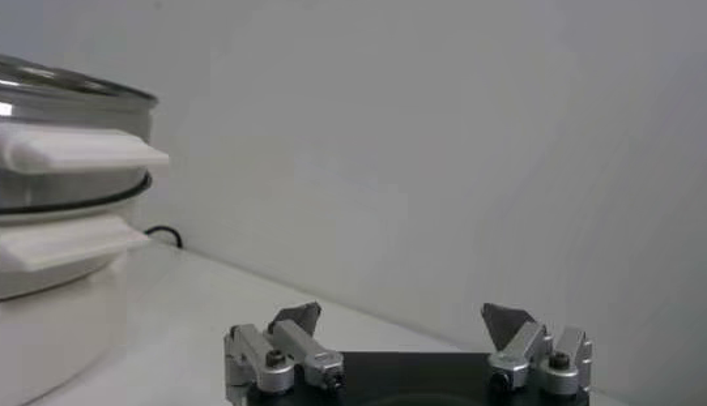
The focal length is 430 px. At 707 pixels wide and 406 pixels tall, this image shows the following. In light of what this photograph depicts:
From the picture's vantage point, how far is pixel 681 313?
0.446m

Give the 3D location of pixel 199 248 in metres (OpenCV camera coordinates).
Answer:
(-0.223, 0.067, 0.636)

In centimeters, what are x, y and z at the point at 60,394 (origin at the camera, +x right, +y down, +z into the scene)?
(-21.7, 14.3, 32.8)

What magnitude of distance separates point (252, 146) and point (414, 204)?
0.233m

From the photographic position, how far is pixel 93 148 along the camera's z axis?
0.256m

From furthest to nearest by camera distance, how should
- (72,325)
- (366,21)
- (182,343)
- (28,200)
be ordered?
(366,21), (182,343), (72,325), (28,200)

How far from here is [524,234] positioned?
488 millimetres

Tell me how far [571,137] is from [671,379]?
30.0 cm

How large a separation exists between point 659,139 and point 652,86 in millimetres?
55

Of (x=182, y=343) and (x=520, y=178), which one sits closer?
(x=182, y=343)

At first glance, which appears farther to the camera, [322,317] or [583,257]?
[322,317]

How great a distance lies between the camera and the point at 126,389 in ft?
1.139

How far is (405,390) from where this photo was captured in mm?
140

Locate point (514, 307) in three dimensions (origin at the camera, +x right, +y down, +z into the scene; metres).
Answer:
(0.195, 0.126, 0.503)

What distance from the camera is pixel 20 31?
694 mm

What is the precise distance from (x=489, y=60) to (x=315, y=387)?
43.3 centimetres

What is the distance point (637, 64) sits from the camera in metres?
0.428

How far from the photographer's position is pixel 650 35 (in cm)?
42.1

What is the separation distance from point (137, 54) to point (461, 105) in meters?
0.465

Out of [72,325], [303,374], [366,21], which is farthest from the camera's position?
[366,21]

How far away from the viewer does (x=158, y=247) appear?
0.629 m

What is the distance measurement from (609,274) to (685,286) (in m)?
0.078

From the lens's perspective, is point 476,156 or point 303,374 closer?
point 303,374
